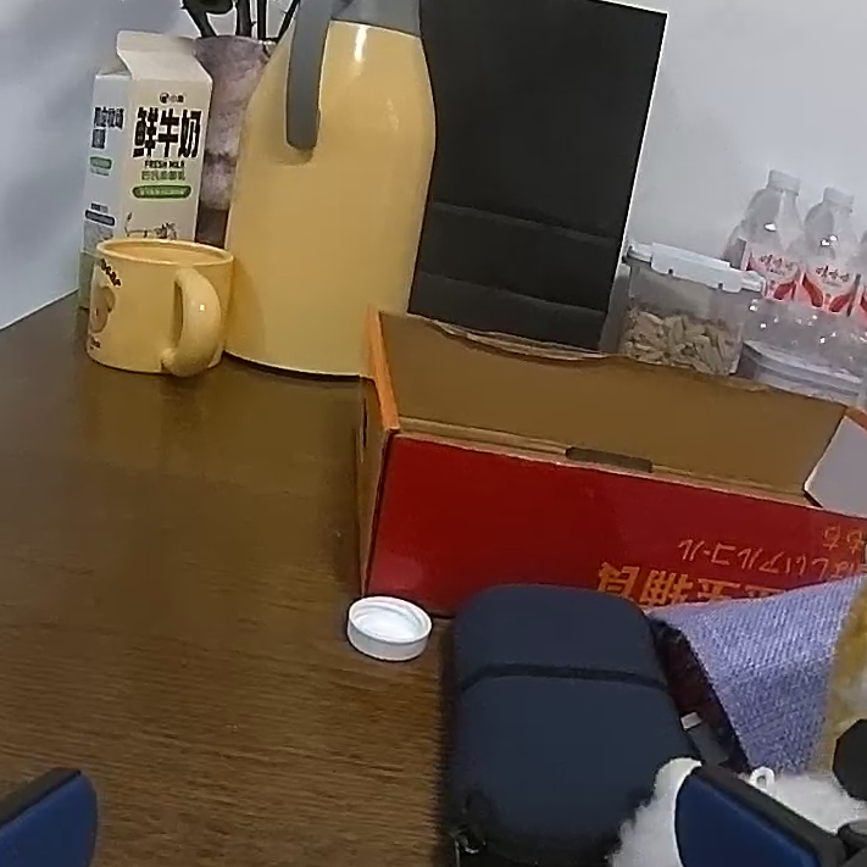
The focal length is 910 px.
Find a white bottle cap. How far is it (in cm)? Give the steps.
Position in the image: (389, 627)
Endpoints: (345, 629), (432, 629)
Size in pixels = 432 - 345 = 87 px
True size ≈ 3.1 cm
Distance from the camera = focal length × true size / size in pixels = 910 × 3.1 / 87 = 32.4 cm
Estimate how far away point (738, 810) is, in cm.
11.8
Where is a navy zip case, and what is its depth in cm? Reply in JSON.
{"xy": [554, 712], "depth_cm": 26.2}
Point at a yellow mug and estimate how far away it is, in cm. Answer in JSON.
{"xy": [157, 307], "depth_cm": 55.2}
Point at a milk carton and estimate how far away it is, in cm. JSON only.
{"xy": [148, 145], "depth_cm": 62.8}
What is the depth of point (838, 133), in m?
0.75
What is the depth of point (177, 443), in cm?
47.6
